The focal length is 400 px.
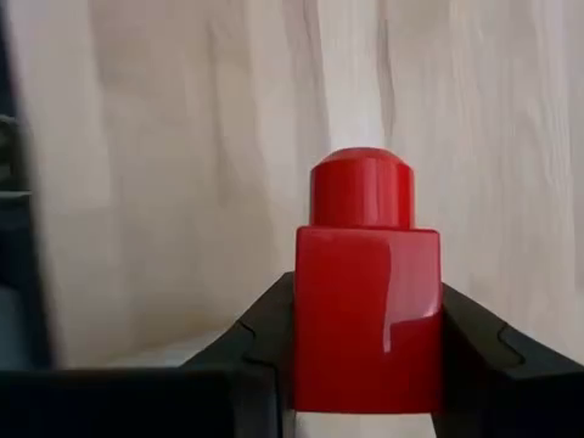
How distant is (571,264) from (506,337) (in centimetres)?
28.2

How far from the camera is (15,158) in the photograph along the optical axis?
23.9 cm

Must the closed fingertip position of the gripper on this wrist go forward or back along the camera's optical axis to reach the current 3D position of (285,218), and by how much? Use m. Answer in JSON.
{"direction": "forward", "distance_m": 0.151}

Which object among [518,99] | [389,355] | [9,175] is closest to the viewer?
[389,355]

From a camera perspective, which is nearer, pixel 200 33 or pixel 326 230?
pixel 326 230

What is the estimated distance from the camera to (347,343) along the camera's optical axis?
0.240 ft

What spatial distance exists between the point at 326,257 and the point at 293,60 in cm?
20.9

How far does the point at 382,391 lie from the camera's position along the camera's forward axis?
0.07m

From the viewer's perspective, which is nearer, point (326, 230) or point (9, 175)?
point (326, 230)

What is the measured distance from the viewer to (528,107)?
0.27 m

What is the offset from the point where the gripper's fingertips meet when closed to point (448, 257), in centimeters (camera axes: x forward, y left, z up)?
(16.4, -9.3, -0.9)

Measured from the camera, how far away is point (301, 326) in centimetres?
7.5

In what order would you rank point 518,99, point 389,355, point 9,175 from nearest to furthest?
point 389,355, point 9,175, point 518,99

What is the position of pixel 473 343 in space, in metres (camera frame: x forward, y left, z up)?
(0.063, -0.030, -0.021)

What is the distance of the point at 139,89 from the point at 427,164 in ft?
0.63

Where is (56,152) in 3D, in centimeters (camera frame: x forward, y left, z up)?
(24.3, 13.9, 3.9)

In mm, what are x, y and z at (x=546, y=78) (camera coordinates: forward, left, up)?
(272, -188, 104)

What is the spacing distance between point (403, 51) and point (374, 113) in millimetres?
47

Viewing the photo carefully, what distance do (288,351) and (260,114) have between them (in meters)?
0.21

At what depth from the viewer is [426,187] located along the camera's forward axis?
0.27 meters

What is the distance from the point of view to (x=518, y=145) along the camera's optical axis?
10.74 inches

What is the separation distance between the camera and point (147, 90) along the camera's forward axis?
246mm

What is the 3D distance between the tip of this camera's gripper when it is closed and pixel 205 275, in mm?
166

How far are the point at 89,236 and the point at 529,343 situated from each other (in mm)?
247

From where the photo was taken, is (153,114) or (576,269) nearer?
(153,114)

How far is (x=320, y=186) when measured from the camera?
0.09 meters

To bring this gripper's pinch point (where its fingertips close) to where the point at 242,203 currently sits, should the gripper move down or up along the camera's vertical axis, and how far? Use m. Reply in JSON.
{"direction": "up", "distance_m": 0.029}
